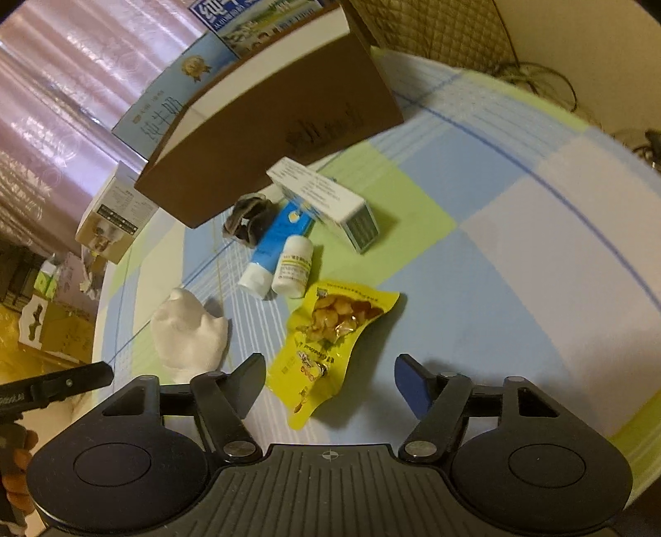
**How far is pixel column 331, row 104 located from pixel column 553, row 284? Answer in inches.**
10.1 in.

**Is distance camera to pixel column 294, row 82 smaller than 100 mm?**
No.

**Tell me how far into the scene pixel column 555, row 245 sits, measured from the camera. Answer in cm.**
16.1 cm.

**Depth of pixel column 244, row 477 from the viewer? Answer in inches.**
1.9 in.

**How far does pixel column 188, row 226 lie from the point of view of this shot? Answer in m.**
0.437 m.

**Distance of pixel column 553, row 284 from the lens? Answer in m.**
0.153 m.

